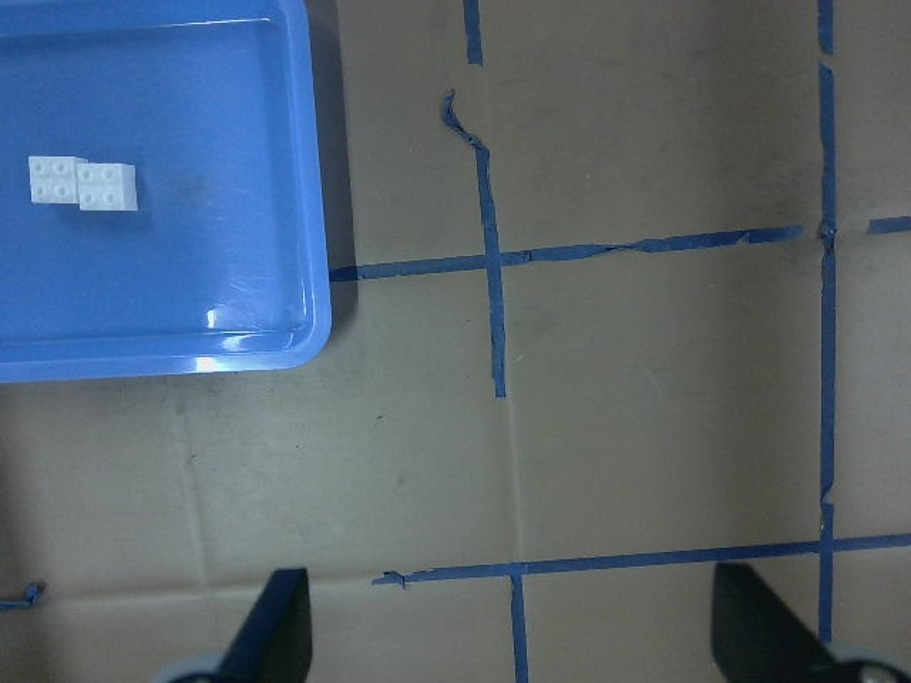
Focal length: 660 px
**Question:** Locate the blue tray at [191, 91] first; is the block at [51, 174] on its left or right side in the image?
**Answer:** left

**Question:** Would a 10 millimeters gap between the fingers be wide enough for the block at [51, 174]? Reply YES or NO.
**Answer:** NO.

